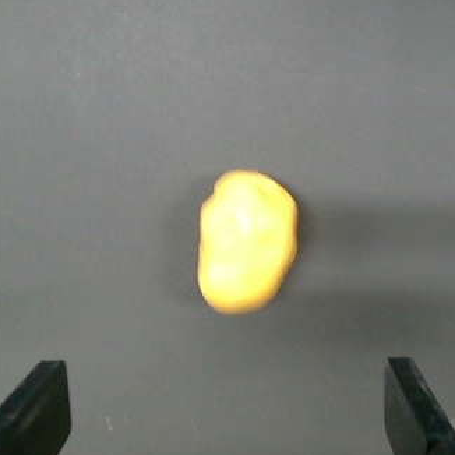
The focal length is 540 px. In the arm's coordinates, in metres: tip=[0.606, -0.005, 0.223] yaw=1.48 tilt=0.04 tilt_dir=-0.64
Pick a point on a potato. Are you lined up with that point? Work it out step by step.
Potato: pixel (249, 242)
Going straight down, the gripper lands at: (251, 255)
Error right in the picture ≈ -0.001 m
Error up in the picture ≈ 0.009 m
Picture right, in the arm's axes = (cos(yaw), sin(yaw)) = (cos(1.48), sin(1.48)) = (0.091, 0.996)
Picture up, in the arm's axes = (-sin(yaw), cos(yaw)) = (-0.996, 0.091)
Move = error right × picture right + error up × picture up = -0.001 × (0.091, 0.996) + 0.009 × (-0.996, 0.091) = (-0.009, 0.000) m
Target = tip + move = (0.606, -0.005) + (-0.009, 0.000) = (0.597, -0.005) m
Length of the move = √((-0.009)² + 0.000²) = 0.009 m
Lined up (within 0.02 m)? 0.009 < 0.02, so yes
